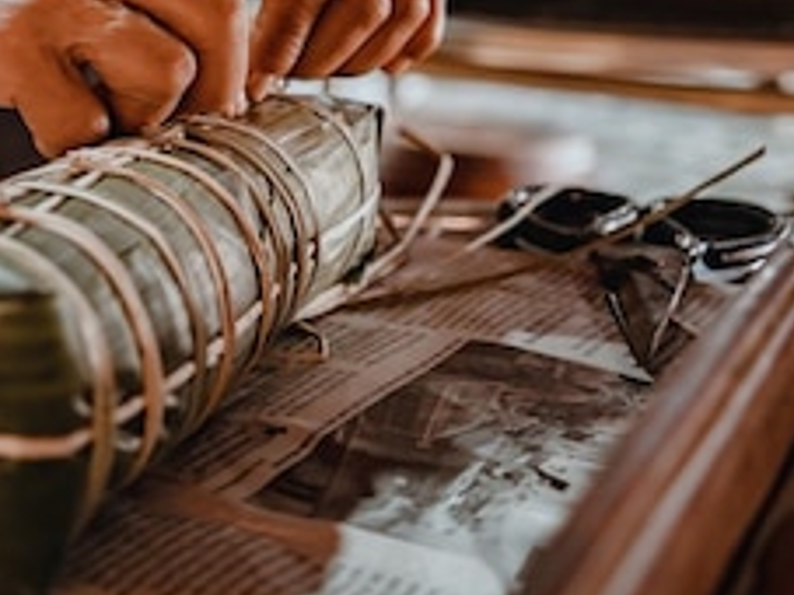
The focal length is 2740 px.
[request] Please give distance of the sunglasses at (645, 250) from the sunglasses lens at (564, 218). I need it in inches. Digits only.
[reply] 2.3
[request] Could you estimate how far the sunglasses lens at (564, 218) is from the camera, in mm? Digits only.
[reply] 1120
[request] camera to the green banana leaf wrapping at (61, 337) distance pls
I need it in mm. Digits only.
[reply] 784
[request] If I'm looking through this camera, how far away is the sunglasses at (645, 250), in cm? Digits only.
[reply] 106.5
